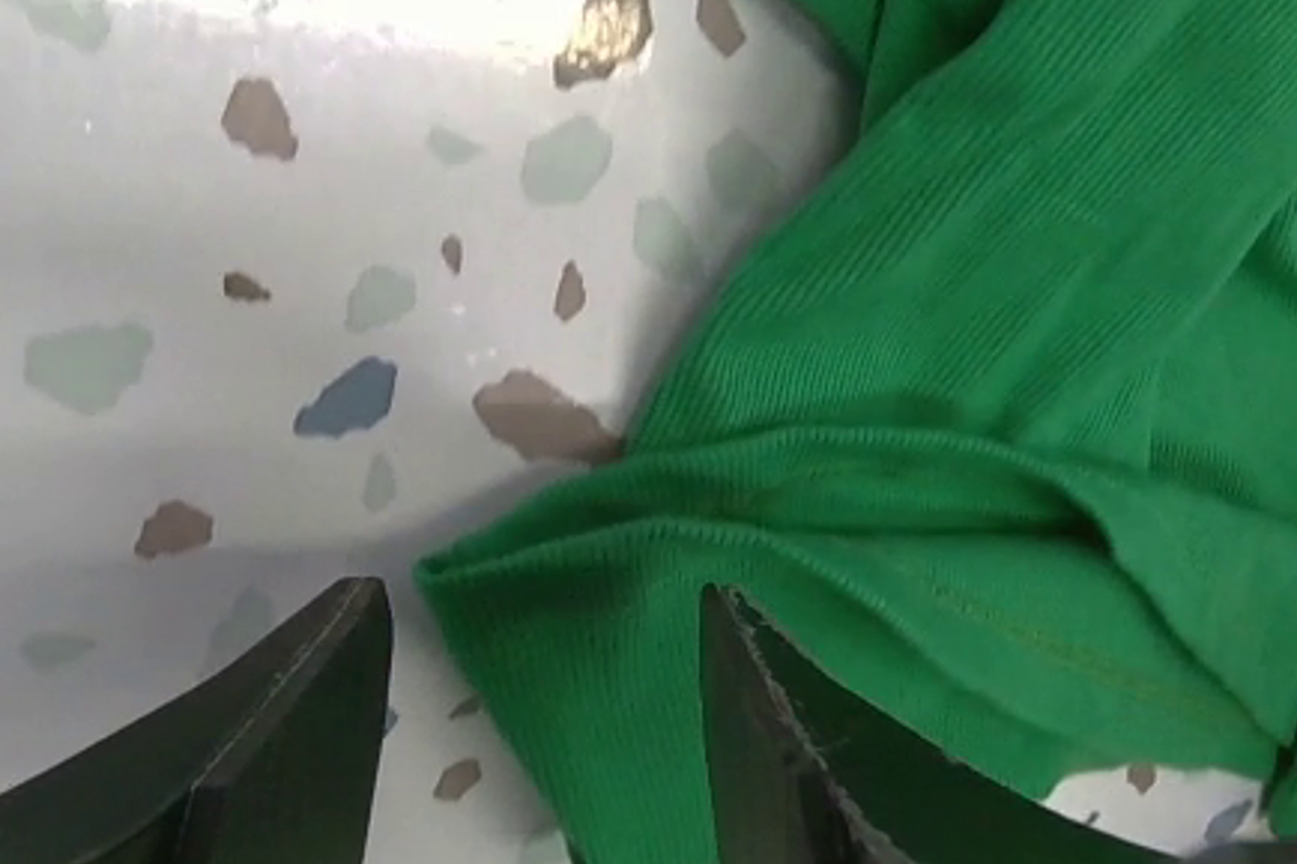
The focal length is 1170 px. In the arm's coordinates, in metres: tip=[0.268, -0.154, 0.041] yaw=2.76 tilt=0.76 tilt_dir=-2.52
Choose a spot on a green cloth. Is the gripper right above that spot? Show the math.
Green cloth: at (1101, 426)
Going straight down, the gripper lands at: (470, 549)
Gap right in the image ≈ 0.122 m
Gap up in the image ≈ 0.007 m
Image right, in the arm's axes = (cos(yaw), sin(yaw)) = (cos(2.76), sin(2.76)) = (-0.928, 0.372)
Image up, in the arm's axes = (-sin(yaw), cos(yaw)) = (-0.372, -0.928)
Move = gap right × image right + gap up × image up = 0.122 × (-0.928, 0.372) + 0.007 × (-0.372, -0.928) = (-0.116, 0.039) m
New position = tip + move = (0.268, -0.154) + (-0.116, 0.039) = (0.152, -0.115) m
Distance to move = √((-0.116)² + 0.039²) = 0.122 m
Lined up (within 0.02 m)? 0.122 ≥ 0.02, so no
